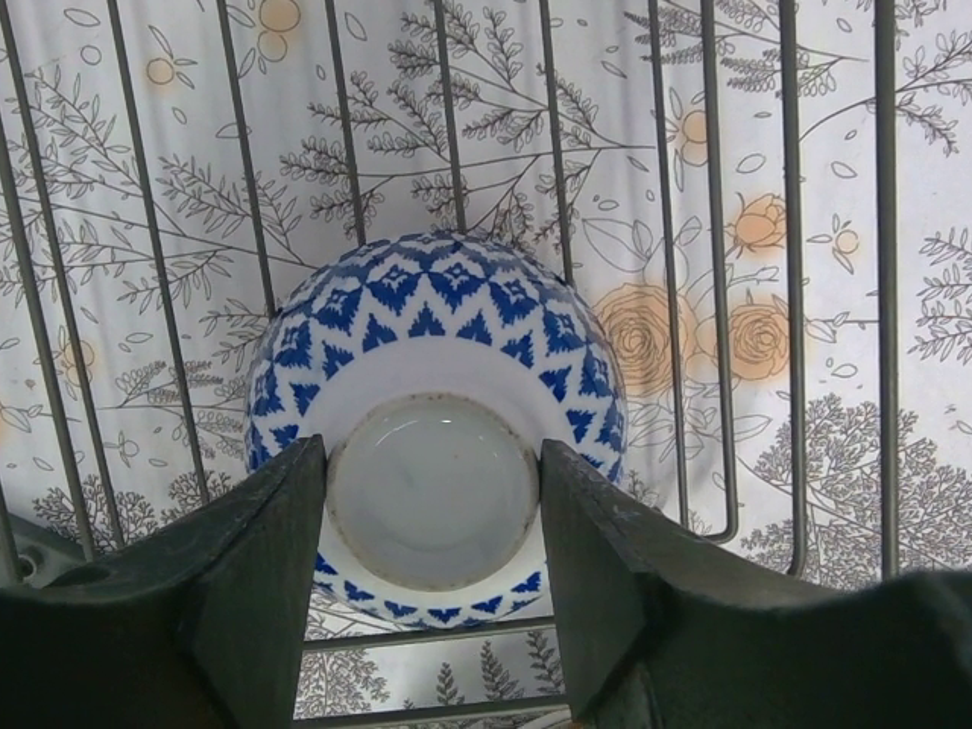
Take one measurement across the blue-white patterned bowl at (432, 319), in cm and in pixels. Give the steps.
Actual size ≈ 9.8 cm
Opposite edges: (325, 592), (531, 262)
Apparent size = √((531 - 325)² + (592 - 262)²) = 389 px
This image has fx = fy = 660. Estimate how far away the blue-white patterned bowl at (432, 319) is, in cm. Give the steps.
Depth = focal length × actual size / apparent size = 660 × 9.8 / 389 = 16.6 cm
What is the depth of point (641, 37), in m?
0.206
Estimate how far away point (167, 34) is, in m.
0.205
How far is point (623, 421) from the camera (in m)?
0.173
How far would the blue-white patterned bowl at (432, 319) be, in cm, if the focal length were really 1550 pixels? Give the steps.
Depth = focal length × actual size / apparent size = 1550 × 9.8 / 389 = 39.0 cm
